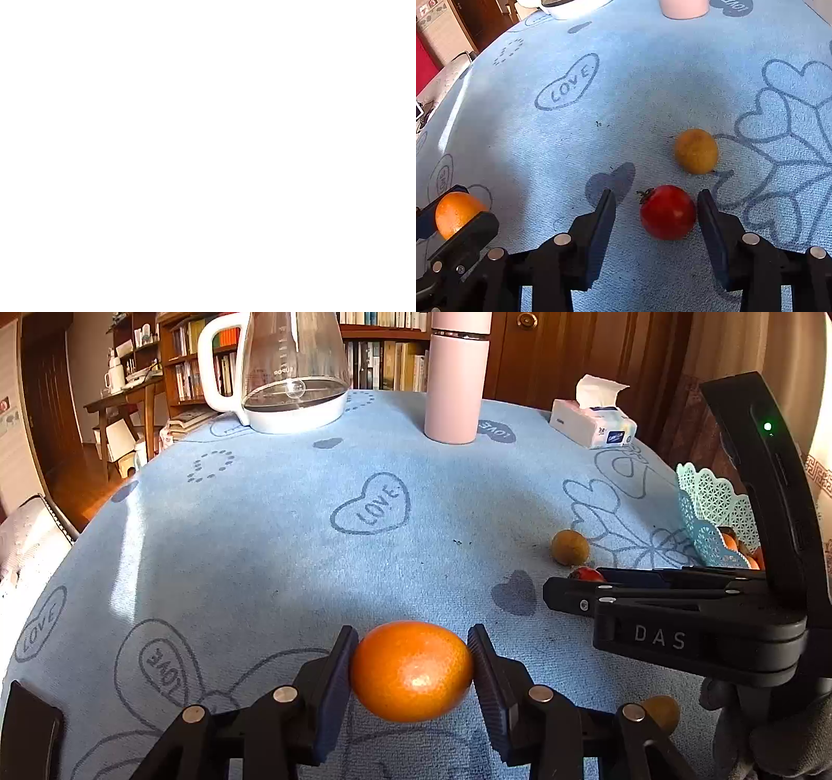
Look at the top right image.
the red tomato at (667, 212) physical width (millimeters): 29
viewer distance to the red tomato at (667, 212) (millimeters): 108
